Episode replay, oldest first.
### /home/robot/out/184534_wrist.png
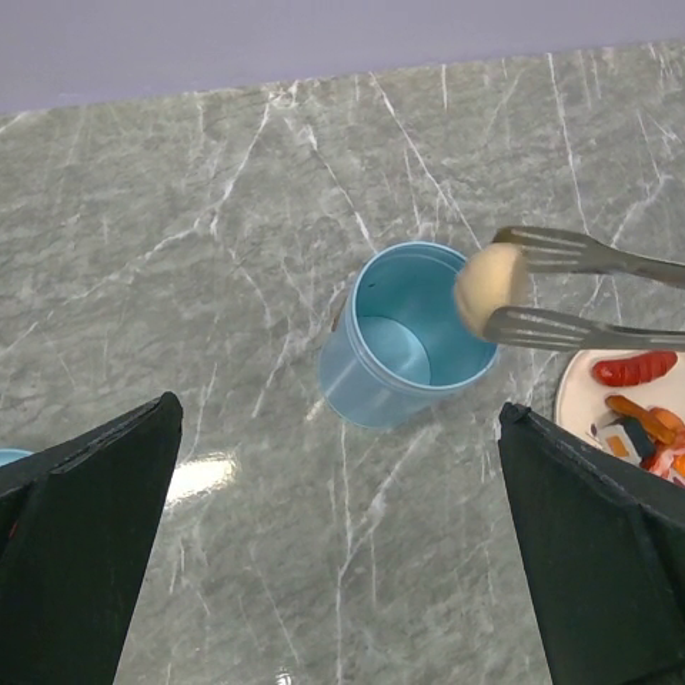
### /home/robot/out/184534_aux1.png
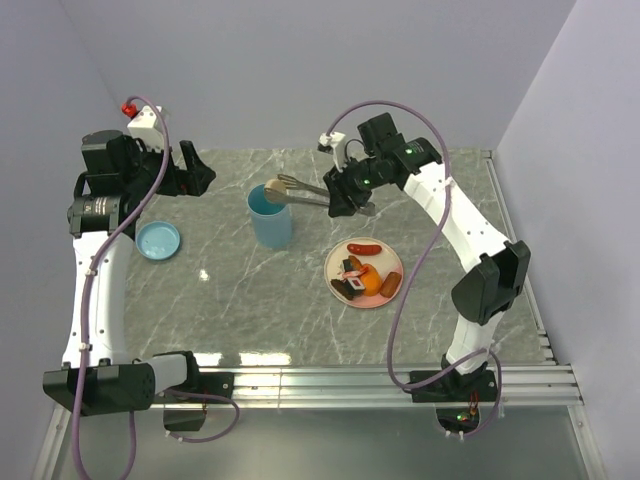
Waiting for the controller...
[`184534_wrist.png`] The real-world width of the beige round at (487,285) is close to 46 mm.
